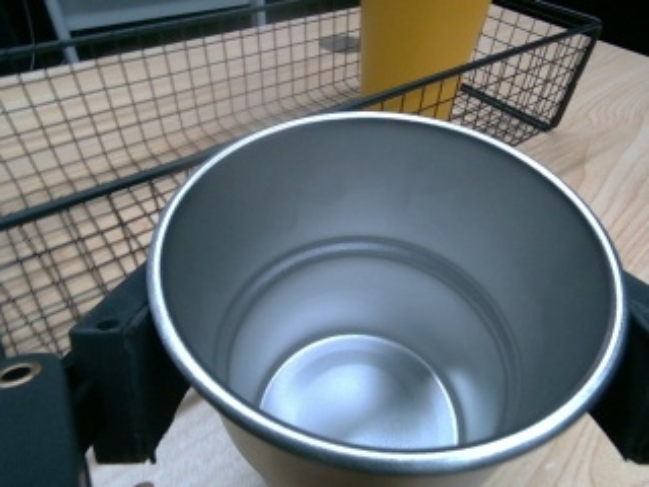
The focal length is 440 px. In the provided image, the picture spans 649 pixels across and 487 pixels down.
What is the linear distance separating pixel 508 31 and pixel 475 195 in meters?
0.491

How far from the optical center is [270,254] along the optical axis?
9.8 cm

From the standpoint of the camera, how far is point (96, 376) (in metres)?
0.063

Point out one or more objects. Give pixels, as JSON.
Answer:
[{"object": "cup", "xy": [388, 305]}]

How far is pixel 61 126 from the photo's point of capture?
311 millimetres

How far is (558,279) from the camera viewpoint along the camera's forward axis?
76 mm

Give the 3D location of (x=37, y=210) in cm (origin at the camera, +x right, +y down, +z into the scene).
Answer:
(-8.1, -0.9, 12.5)

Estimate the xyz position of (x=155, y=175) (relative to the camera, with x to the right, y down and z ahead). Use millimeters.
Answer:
(-54, -22, 139)

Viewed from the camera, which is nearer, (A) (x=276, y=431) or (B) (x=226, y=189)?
(A) (x=276, y=431)

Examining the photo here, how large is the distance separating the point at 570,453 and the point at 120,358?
0.168 meters

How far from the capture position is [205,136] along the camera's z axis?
30.5cm

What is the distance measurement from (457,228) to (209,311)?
54mm

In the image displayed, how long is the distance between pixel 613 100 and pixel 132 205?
390mm

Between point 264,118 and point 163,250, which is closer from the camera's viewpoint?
point 163,250

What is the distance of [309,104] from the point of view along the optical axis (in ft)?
1.131

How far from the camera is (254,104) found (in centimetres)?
34.2

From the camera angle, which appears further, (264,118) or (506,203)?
(264,118)

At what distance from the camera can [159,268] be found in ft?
0.209
